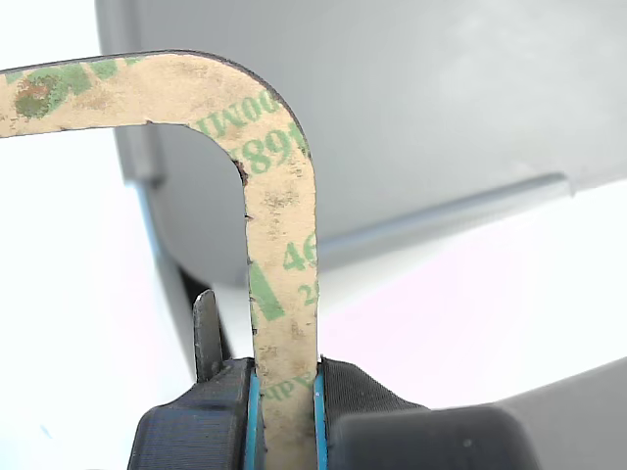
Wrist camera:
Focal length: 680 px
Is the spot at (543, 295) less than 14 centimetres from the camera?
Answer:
No.
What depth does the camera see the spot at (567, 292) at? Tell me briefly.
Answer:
26.9 centimetres from the camera.
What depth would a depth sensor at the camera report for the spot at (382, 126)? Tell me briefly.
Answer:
About 23.6 centimetres.
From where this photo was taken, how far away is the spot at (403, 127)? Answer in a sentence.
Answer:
The camera is 23.5 centimetres from the spot at (403, 127).
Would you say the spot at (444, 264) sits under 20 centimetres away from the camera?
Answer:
No.
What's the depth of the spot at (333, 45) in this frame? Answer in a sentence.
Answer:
I'd say 23.4 centimetres.
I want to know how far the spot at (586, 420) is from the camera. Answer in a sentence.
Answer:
I'd estimate 26.9 centimetres.
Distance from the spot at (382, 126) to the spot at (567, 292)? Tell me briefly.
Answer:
About 10.8 centimetres.
